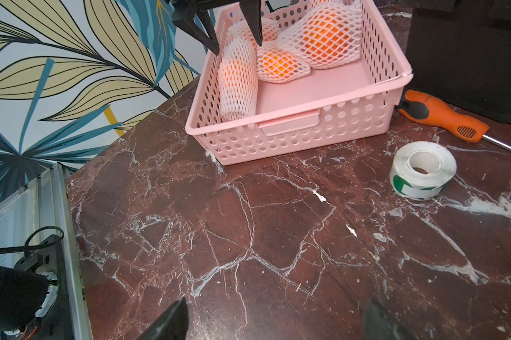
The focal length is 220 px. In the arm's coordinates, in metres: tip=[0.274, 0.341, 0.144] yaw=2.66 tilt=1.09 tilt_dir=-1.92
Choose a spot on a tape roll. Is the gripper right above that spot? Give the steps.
Tape roll: at (427, 156)
Spot straight below the gripper: (308, 331)
Offset right in the picture: about 0.137 m
Offset up in the picture: about 0.143 m
Picture right, in the arm's axes = (cos(yaw), sin(yaw)) = (cos(2.66), sin(2.66)) = (-0.886, 0.463)
Picture up, in the arm's axes = (-sin(yaw), cos(yaw)) = (-0.463, -0.886)
Move = offset right * picture right + offset up * picture up = 0.137 * (-0.886, 0.463) + 0.143 * (-0.463, -0.886) = (-0.188, -0.063) m
New position = tip + move = (0.274, 0.341) + (-0.188, -0.063) = (0.086, 0.278) m
Length of the move = sqrt((-0.188)^2 + (-0.063)^2) = 0.198 m
Lined up (within 0.02 m)? 0.198 >= 0.02, so no
